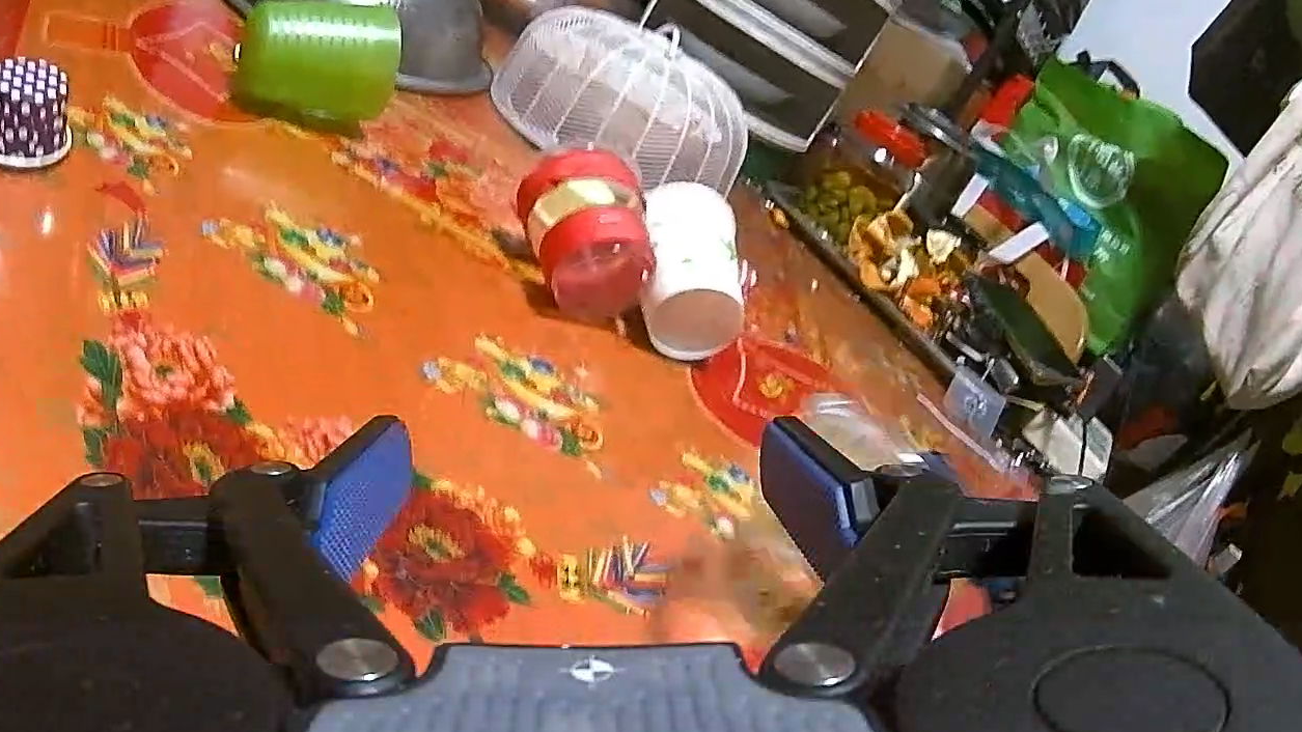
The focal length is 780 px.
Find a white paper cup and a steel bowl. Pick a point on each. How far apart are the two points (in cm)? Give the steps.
White paper cup: at (689, 287), depth ≈ 38.4 cm
Steel bowl: at (434, 13), depth ≈ 56.0 cm
Gap in the image plane ≈ 25.9 cm
Depth gap = 56.0 − 38.4 = 17.6 cm
Straight-line distance = √(gap in the image plane² + depth gap²) = √(25.9² + 17.6²) = 31.3 cm
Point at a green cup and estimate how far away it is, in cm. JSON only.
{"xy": [321, 59], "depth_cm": 39.2}
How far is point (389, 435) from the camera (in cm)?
12.8
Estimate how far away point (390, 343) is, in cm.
30.7
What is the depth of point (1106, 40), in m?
1.16
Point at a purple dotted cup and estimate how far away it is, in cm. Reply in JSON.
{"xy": [25, 116], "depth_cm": 24.8}
